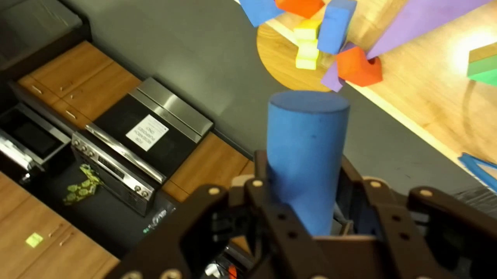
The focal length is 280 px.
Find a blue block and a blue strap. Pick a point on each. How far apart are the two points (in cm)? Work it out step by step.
Blue block: pixel (308, 155), depth ≈ 13.0 cm
Blue strap: pixel (477, 166), depth ≈ 36.4 cm
Gap across the image ≈ 26.6 cm
Depth gap = 36.4 − 13.0 = 23.4 cm
Straight-line distance = √(gap across the image² + depth gap²) = √(26.6² + 23.4²) = 35.4 cm
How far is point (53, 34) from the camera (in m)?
2.457
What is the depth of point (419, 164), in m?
1.805
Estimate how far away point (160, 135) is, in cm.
258.5
